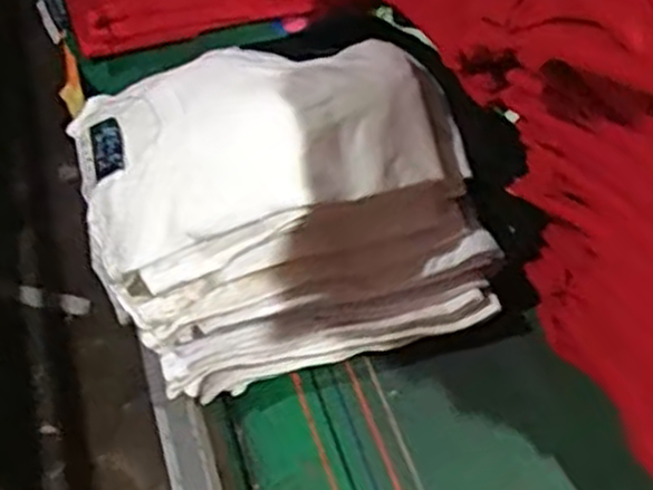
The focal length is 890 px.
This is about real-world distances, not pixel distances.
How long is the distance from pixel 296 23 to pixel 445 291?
10.29 inches

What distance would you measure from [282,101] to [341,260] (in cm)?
12.8

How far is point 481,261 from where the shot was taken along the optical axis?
0.72 m

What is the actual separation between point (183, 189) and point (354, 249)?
0.449 ft

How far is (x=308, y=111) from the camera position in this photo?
65.3cm

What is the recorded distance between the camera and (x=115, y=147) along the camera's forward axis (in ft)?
2.20

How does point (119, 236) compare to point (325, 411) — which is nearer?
point (119, 236)

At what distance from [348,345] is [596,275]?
0.21 metres

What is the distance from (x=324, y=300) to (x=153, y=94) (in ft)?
0.68

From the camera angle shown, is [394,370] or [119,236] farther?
[394,370]

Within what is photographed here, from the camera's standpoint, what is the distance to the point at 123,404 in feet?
5.58

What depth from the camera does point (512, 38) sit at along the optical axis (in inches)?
19.11

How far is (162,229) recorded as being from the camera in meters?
0.64

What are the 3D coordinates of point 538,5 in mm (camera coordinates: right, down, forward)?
(110, -124, 461)

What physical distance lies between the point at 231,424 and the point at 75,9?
352 millimetres

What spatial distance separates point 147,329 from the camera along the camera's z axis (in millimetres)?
659

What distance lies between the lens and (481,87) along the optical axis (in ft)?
2.14

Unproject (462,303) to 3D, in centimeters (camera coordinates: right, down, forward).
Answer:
(11.3, 4.8, 72.9)

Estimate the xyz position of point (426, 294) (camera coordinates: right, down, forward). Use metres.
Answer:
(0.082, 0.040, 0.720)

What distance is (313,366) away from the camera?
726 millimetres

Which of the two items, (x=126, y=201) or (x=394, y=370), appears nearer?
(x=126, y=201)
